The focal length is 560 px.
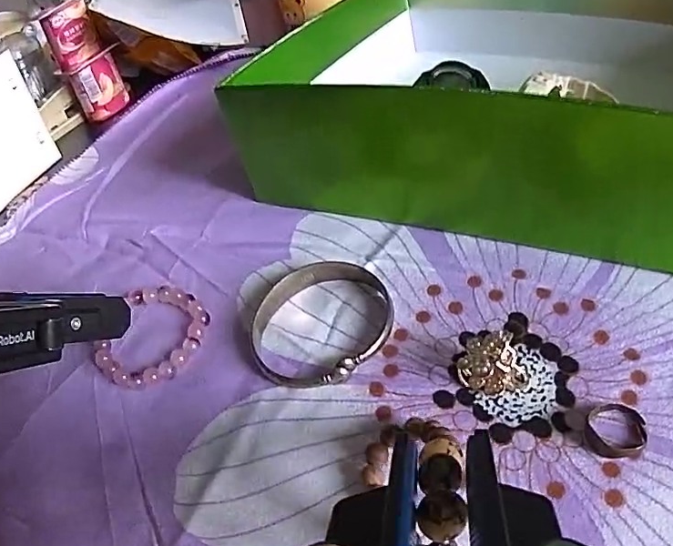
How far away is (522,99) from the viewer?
0.184 metres

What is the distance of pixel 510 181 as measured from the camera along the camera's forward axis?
21.3 centimetres

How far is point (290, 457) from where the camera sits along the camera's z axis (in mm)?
190

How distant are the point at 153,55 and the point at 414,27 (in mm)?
266

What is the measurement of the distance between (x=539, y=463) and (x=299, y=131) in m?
0.177

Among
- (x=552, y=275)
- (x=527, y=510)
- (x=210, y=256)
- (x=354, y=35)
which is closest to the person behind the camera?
(x=527, y=510)

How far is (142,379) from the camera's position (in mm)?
237

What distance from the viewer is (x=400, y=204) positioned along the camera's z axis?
0.838 ft

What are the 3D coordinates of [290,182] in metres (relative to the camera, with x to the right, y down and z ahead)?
(-0.024, -0.046, 0.285)

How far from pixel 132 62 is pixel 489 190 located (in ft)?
1.488

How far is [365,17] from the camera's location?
0.356 meters

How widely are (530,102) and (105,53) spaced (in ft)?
1.514

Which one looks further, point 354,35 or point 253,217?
point 354,35

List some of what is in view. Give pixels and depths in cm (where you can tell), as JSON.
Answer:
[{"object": "plain ring", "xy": [616, 429]}, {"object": "silver bangle", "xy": [318, 325]}, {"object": "brown wooden bead bracelet", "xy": [441, 470]}, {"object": "green box", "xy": [545, 170], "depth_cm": 20.0}, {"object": "gold brooch", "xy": [495, 366], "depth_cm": 18.9}]

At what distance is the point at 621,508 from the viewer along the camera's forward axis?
14.2 cm

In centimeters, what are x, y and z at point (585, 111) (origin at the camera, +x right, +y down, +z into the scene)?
(8.3, -5.7, 17.3)

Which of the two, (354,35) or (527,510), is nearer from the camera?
(527,510)

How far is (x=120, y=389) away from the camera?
0.778ft
